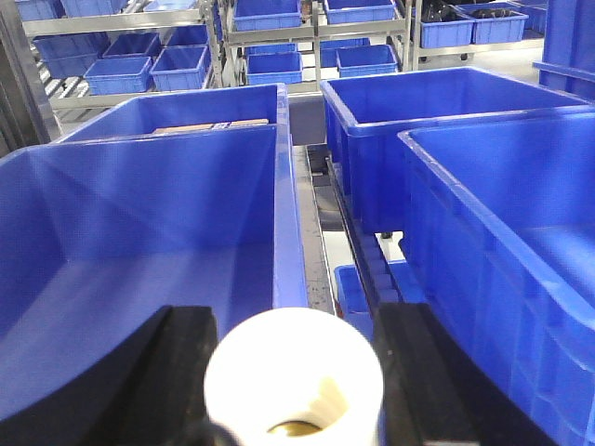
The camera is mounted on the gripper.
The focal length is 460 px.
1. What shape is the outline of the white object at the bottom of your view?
Roughly round
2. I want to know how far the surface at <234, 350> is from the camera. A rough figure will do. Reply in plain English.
Estimated at 10cm.
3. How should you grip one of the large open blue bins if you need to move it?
Hold it firmly by its rim, keeping it level
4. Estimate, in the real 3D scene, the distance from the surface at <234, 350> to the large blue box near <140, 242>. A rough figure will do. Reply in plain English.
59cm or so.
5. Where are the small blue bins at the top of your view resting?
They are on the metal shelving behind the large blue bins.
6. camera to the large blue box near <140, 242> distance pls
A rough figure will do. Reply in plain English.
65cm from the camera.
